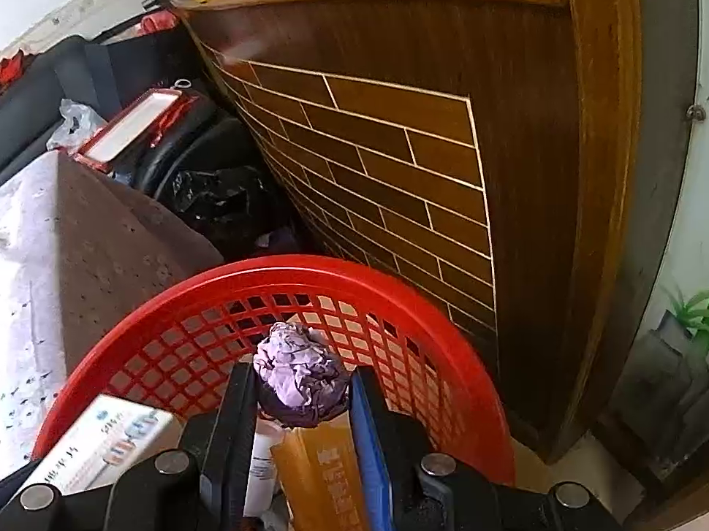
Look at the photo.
the crumpled purple wad width estimate	0.024 meters
camera-nearest of the crumpled purple wad and the orange box	The crumpled purple wad
